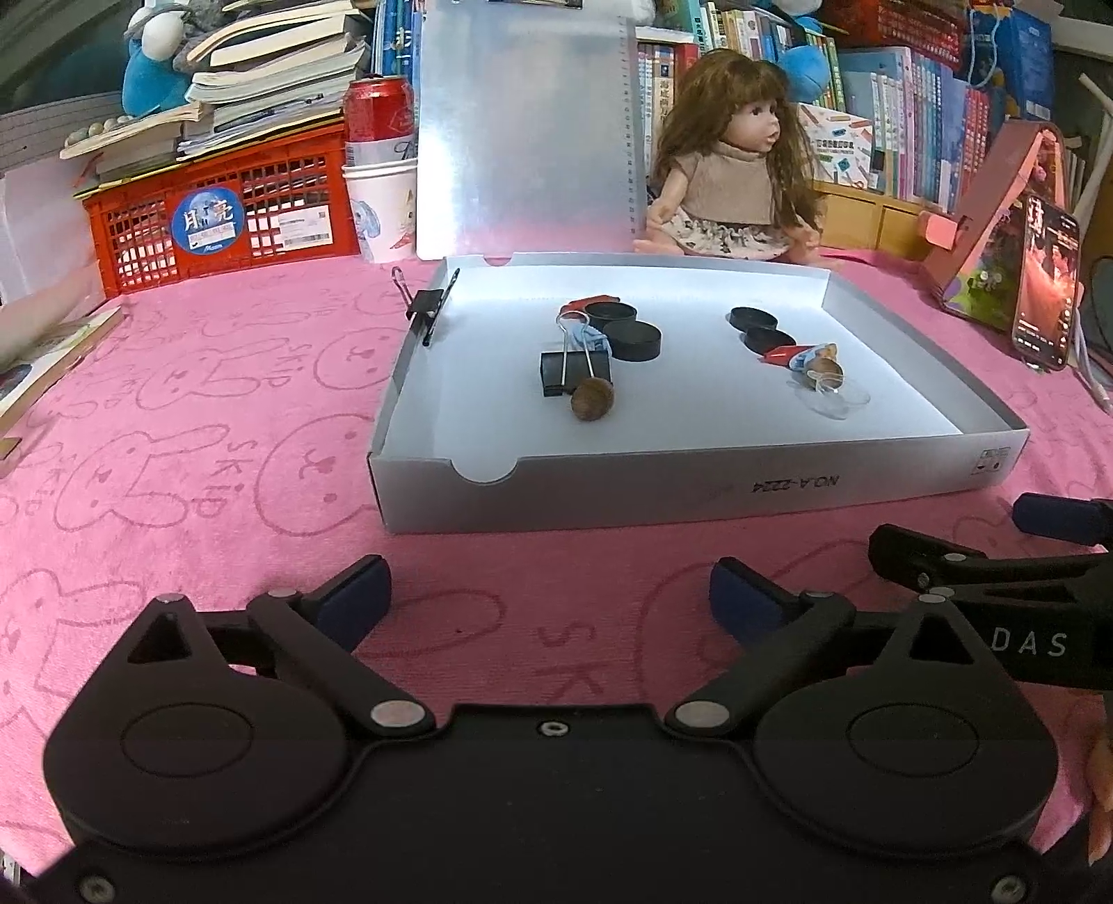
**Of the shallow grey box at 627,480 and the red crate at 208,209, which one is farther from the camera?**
red crate

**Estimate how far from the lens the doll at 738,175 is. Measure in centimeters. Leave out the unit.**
44.7

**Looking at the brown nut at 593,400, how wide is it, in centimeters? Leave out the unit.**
1.9

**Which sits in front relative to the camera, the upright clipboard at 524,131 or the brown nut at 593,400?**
brown nut

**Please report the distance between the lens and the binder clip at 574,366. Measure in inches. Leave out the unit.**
9.8

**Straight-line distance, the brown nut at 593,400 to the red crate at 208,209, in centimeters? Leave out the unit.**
51.9

